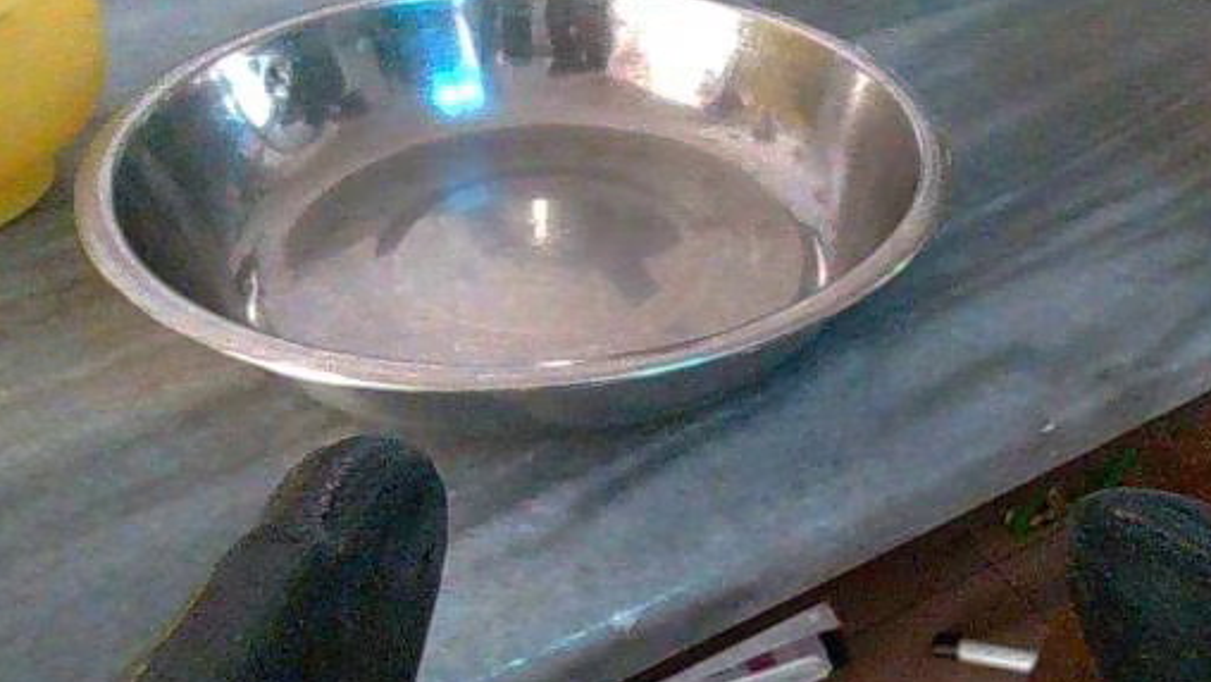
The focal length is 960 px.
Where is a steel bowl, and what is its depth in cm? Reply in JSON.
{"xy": [559, 203], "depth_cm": 22.6}
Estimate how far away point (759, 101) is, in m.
0.234
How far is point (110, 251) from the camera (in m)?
0.156
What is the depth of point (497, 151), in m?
0.235
